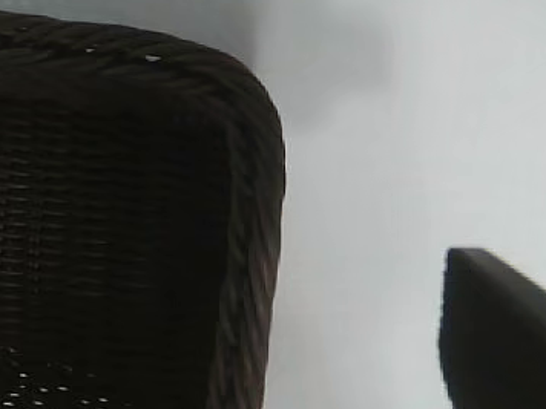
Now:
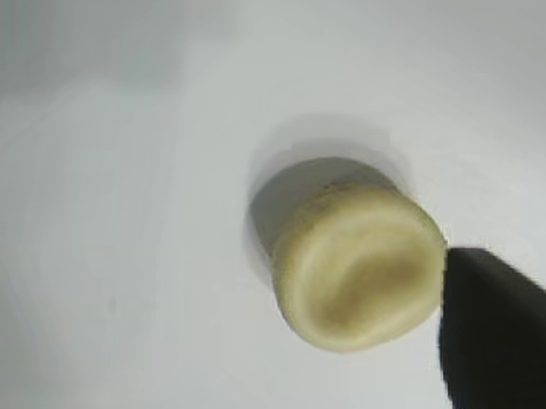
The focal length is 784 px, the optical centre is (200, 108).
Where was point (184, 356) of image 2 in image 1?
out of view
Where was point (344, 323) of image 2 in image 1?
out of view
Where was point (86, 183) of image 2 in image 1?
hidden
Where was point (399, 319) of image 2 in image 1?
out of view
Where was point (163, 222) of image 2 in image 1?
hidden
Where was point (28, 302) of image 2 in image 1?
[387, 401]
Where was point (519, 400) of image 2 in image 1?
on the gripper
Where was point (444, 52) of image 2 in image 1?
out of view
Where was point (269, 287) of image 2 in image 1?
out of view
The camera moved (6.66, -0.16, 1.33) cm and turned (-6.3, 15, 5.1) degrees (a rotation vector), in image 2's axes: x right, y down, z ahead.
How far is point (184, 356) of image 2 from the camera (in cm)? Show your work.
Match in image 1: out of view, so can't triangulate
Depth by eye ≈ 31.7 cm
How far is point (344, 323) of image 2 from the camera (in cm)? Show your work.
Match in image 1: out of view, so can't triangulate
Depth by eye ≈ 25.8 cm
